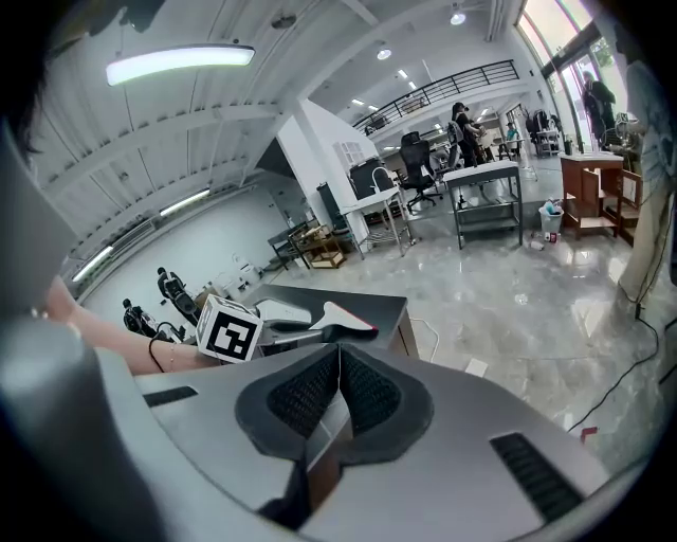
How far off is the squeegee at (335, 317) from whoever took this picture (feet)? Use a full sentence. Measured from the camera, the squeegee at (335, 317) is 1.0 ft away.
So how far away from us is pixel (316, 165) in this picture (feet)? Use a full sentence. The camera depth at pixel (316, 165) is 9.7 ft.
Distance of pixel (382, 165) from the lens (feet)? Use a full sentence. The camera is separated from pixel (382, 165) by 7.0 ft.
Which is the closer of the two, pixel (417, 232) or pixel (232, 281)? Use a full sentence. Looking at pixel (417, 232) and pixel (232, 281), what sits nearer the lens is pixel (417, 232).
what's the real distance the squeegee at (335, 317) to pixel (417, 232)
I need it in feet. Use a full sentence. The distance from the squeegee at (335, 317) to pixel (417, 232) is 7.1 ft.
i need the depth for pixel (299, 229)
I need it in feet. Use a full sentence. Pixel (299, 229) lies at roughly 9.6 ft from the camera.
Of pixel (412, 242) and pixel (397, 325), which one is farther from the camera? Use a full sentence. Of pixel (397, 325) and pixel (412, 242), the one sitting further away is pixel (412, 242).
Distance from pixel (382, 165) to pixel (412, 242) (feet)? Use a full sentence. The distance of pixel (412, 242) from pixel (382, 165) is about 4.1 ft.
